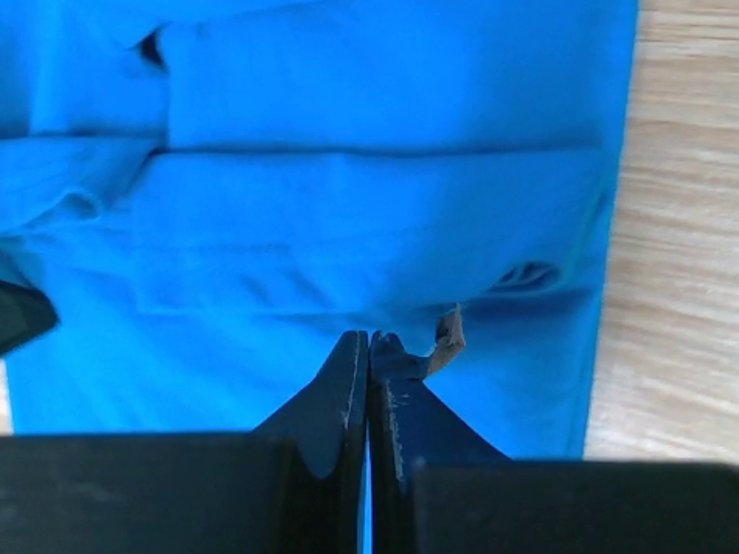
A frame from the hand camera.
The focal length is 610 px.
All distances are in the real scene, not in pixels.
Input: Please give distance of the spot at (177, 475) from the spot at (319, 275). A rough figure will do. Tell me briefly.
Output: Approximately 13 cm.
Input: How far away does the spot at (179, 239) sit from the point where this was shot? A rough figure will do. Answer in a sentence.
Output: I'd say 17 cm.
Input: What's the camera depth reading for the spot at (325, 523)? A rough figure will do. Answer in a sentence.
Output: It's roughly 5 cm from the lens.
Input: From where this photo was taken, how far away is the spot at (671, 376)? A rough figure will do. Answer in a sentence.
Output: The depth is 15 cm.
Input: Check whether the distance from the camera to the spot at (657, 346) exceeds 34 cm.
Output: No.
